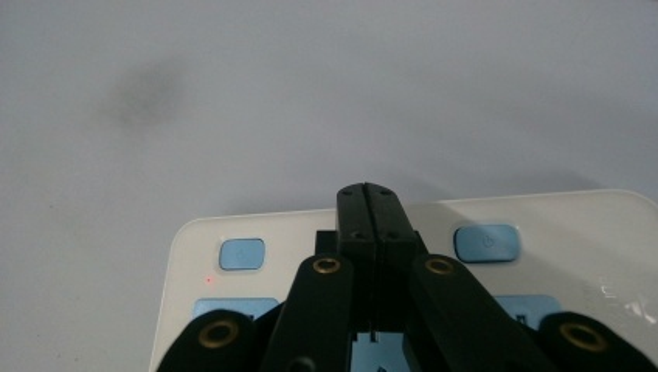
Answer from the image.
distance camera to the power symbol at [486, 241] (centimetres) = 10.7
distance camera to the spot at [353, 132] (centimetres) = 16.2
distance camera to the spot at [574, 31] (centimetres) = 15.2
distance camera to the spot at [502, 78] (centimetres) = 15.3
